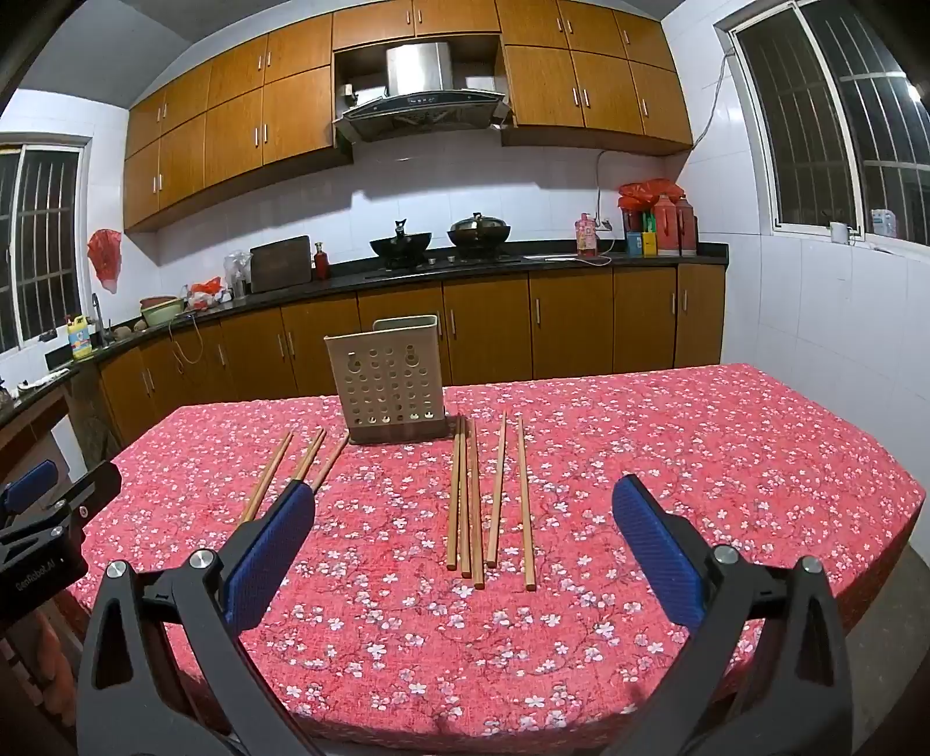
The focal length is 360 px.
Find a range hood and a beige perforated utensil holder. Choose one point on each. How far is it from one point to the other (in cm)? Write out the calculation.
Range hood: pixel (421, 100), depth ~ 132.9 cm
Beige perforated utensil holder: pixel (385, 371), depth ~ 41.4 cm
Gap in the image plane ~ 131.6 cm
Depth gap = 132.9 - 41.4 = 91.5 cm
Straight-line distance = sqrt(gap in the image plane**2 + depth gap**2) = sqrt(131.6**2 + 91.5**2) = 160.3 cm
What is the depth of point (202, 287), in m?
1.85
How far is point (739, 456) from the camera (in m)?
0.32
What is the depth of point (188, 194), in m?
1.41
